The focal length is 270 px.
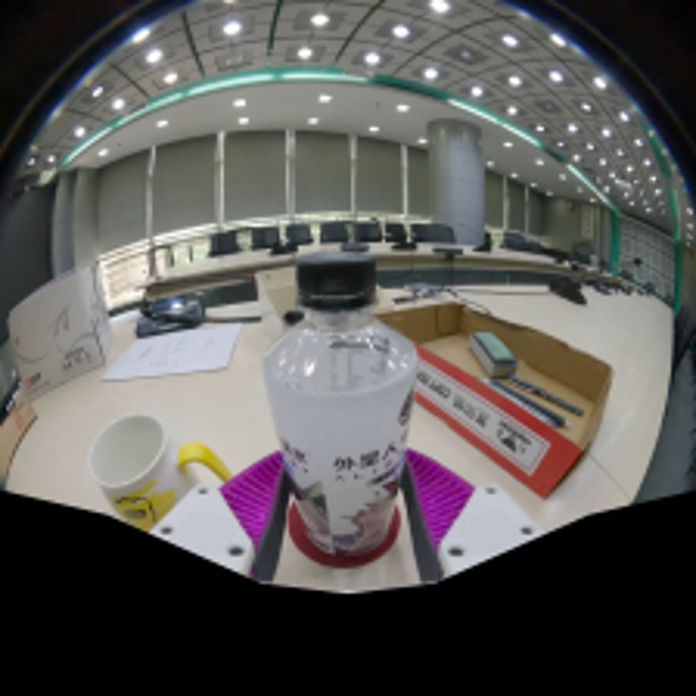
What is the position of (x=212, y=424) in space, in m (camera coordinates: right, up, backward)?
(-0.164, -0.093, -0.287)

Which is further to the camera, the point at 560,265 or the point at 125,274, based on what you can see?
the point at 125,274

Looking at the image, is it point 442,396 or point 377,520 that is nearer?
point 377,520

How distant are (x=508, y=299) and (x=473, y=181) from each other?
3991 millimetres

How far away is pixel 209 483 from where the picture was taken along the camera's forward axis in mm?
208

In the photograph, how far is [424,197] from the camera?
226.26 inches

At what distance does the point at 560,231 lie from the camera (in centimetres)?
628.3

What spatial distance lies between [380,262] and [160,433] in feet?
5.977

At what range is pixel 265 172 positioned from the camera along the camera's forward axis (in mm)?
4143

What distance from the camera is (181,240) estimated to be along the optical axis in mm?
3903

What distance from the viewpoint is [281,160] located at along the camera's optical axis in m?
4.160

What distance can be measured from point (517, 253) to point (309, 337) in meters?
3.543

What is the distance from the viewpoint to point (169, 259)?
3866 mm

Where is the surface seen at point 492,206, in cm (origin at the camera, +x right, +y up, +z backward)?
(400.1, 392.0, -607.6)

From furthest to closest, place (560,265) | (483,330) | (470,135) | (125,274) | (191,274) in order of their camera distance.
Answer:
(125,274) → (470,135) → (560,265) → (191,274) → (483,330)

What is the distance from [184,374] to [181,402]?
0.278 feet

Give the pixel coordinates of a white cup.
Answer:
(138,467)

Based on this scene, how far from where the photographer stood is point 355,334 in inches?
4.00

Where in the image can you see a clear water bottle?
(340,399)
